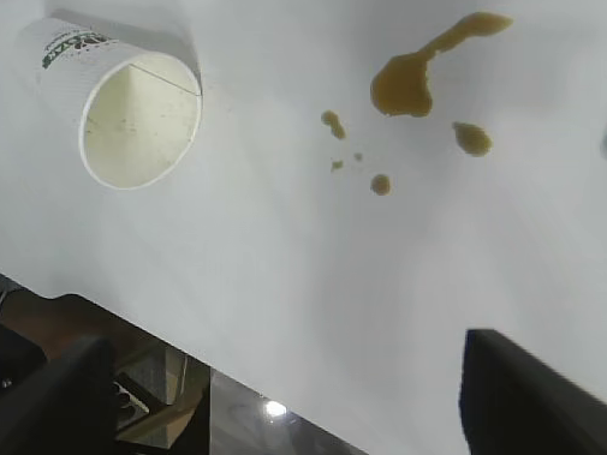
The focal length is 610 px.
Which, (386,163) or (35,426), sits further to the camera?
(386,163)

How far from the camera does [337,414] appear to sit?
39.3 centimetres

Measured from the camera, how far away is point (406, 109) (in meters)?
0.315

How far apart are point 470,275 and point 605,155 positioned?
85 mm

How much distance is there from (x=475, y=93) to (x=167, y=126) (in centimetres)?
20.5

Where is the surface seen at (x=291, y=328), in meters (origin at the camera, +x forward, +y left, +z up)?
(0.394, 0.008, -0.065)

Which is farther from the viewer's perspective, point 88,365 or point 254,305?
point 254,305

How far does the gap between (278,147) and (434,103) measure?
99 mm

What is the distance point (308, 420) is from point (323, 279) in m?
0.110

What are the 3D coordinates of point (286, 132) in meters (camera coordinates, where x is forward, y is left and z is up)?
(0.357, 0.010, 0.055)

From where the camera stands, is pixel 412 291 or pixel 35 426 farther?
pixel 412 291

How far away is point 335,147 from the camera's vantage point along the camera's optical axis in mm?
343

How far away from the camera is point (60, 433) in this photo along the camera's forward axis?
0.307 ft

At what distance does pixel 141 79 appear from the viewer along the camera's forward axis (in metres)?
0.408

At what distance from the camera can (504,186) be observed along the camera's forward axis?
0.299 meters

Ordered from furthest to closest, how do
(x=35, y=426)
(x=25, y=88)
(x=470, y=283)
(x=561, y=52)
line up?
(x=25, y=88) > (x=470, y=283) > (x=561, y=52) > (x=35, y=426)

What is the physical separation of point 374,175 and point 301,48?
0.266 ft

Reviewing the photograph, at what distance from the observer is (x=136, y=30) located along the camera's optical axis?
1.312ft

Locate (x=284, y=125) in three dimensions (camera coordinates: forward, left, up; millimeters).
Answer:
(357, 11, 60)

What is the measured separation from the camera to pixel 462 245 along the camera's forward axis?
0.318 metres

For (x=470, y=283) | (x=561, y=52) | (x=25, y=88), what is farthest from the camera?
(x=25, y=88)

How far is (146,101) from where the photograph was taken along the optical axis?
0.412 meters

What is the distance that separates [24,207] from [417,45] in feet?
1.219
